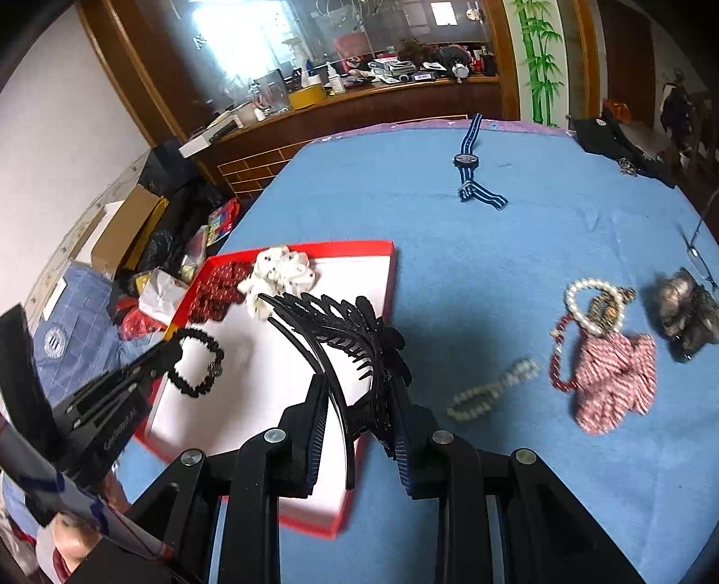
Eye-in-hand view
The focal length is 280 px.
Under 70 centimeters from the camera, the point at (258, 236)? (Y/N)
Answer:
Y.
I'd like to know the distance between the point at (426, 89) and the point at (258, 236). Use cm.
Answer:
Approx. 57.5 centimeters.
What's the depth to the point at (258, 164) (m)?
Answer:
Approx. 0.920 meters.
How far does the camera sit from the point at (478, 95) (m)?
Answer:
Approx. 0.548 meters.
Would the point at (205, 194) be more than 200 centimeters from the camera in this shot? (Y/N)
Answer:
N.
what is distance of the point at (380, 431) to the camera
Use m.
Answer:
Approx. 0.109 meters.
